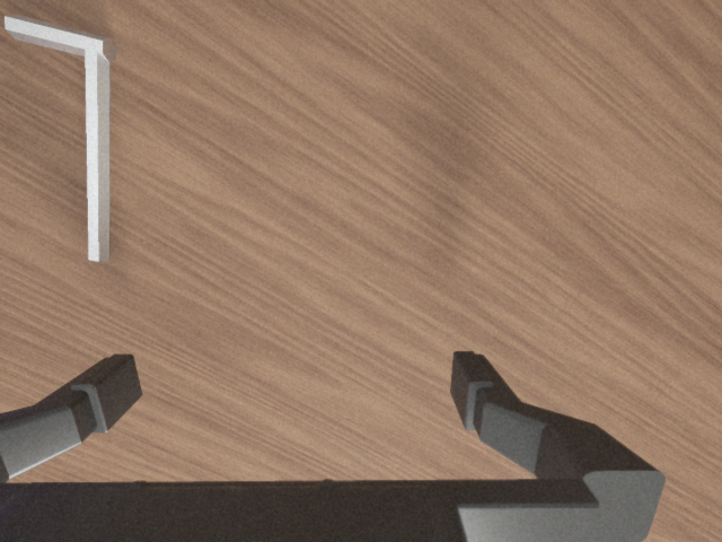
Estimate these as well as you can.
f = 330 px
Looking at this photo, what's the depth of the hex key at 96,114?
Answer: 103 millimetres
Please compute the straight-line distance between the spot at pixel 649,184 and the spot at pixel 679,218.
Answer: 19 millimetres
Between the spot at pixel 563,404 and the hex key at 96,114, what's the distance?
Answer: 206 millimetres
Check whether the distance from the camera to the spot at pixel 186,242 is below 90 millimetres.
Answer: No
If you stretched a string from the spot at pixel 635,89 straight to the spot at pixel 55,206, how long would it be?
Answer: 200 millimetres
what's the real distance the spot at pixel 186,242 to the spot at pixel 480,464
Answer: 160 millimetres
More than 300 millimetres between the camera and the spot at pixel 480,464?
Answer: No
